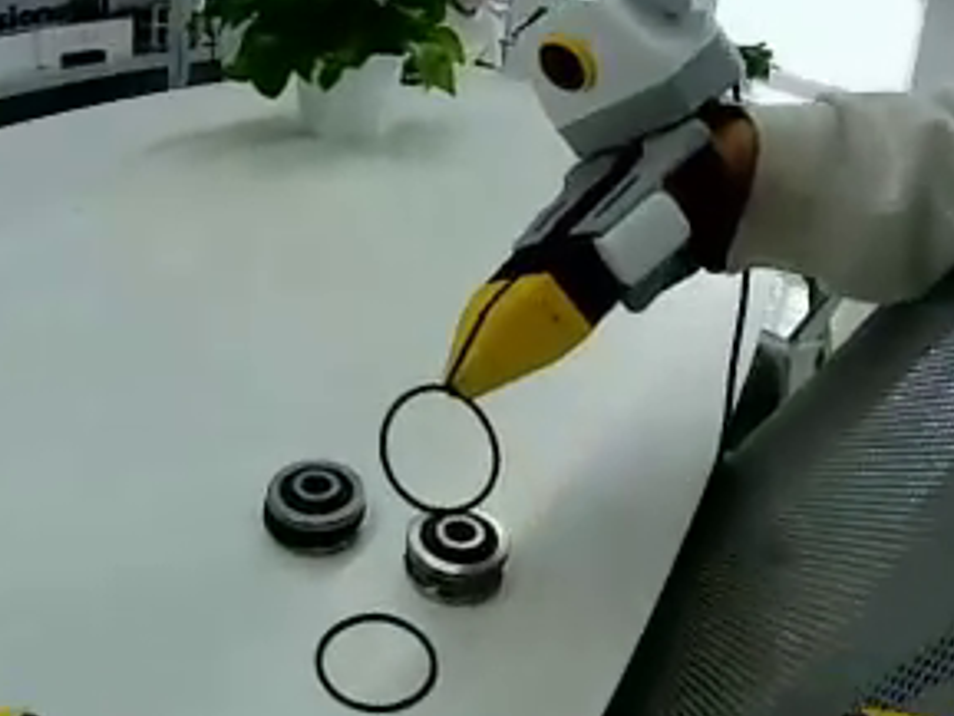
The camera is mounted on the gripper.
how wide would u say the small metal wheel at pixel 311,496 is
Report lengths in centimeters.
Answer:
~4.2 cm.
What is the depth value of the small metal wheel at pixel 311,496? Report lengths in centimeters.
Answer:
~28.4 cm.
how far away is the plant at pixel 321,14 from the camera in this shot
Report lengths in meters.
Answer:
~0.777 m.
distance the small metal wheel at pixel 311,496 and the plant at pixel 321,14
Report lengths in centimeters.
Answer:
~74.1 cm.
